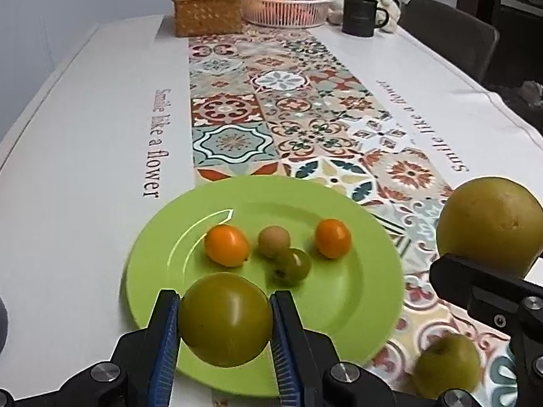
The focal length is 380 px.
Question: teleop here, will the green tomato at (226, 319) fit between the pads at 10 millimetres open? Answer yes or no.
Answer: no

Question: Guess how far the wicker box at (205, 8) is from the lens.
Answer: 794 millimetres

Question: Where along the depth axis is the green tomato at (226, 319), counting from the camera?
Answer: 106 millimetres

